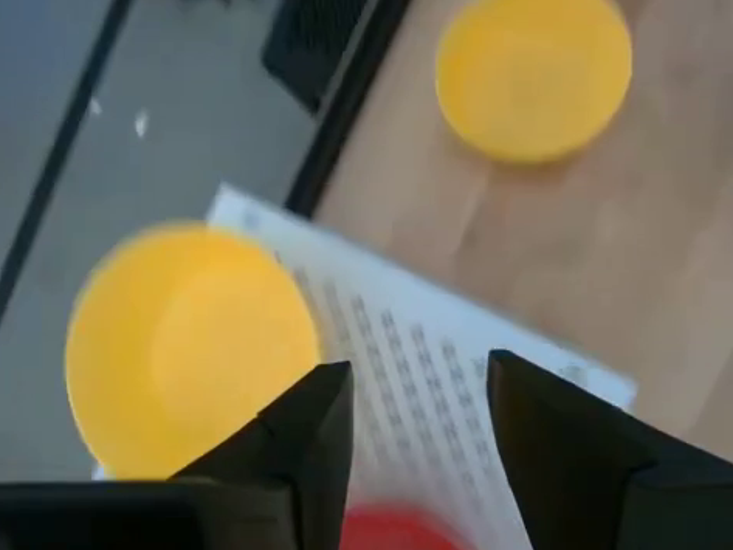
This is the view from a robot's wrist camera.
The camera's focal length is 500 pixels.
Which one's further back, point (166, 25) or point (631, 155)?
Answer:
Point (166, 25)
Give me the depth of point (453, 412). Answer in m.
Answer:
~0.226 meters
does the camera sit more than 0.83 meters from point (527, 58)
Write 1 for yes and 0 for no.
Answer:
0
Relative to the camera, is point (109, 134) nearer than point (383, 103)? Write 1 for yes and 0 for no.
Answer:
0
Can you estimate how far point (453, 412) is from point (109, 134) in m?
Answer:
~1.520 meters
What distance separates point (306, 123) from the camera in m?
Answer:
~1.295 meters
How distant is point (527, 58) from point (306, 123) in m?
Answer:
~1.004 meters
Give me the direct distance from point (383, 103) to point (631, 155). Answer in m.
Answer:
~0.180 meters
